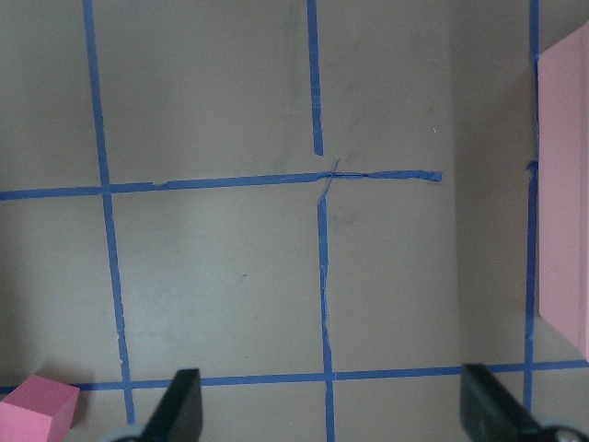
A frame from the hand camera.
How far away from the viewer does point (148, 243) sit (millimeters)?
About 493 mm from the camera.
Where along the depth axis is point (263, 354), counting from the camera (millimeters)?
Depth: 509 mm.
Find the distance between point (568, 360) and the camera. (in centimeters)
About 50.1 cm.
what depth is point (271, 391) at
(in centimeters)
About 51.5 cm from the camera.
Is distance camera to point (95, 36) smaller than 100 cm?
Yes.
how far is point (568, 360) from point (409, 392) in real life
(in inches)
It's about 7.5 in.
